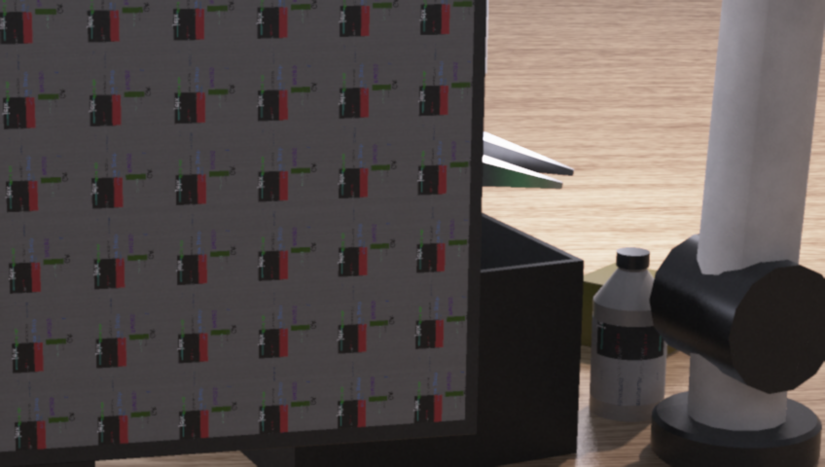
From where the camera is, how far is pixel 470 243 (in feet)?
4.469

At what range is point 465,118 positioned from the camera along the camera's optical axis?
133.9 cm

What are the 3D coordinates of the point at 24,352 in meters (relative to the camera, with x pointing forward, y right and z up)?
(1.306, -0.255, -0.079)

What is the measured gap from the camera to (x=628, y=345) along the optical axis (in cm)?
174.7

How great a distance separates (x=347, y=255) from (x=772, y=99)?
42.5 centimetres

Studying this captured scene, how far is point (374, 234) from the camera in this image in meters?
1.344

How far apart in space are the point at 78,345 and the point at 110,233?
79 millimetres

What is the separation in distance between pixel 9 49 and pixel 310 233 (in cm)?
23.3

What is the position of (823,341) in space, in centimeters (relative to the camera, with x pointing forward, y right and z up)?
(163.1, 33.8, -8.8)

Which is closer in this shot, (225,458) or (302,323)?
(302,323)

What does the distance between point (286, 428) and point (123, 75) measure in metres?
0.270

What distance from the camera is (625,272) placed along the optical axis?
175.3 centimetres

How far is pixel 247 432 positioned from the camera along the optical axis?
1357mm

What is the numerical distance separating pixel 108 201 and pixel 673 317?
1.844ft

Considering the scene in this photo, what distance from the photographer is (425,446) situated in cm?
161.7

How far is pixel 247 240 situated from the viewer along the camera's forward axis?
1.323 metres

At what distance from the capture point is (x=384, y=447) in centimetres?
160.0

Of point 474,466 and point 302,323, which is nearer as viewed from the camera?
point 302,323

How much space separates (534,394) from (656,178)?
43.84 inches

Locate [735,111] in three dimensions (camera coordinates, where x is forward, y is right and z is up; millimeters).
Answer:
(1592, 260, 98)
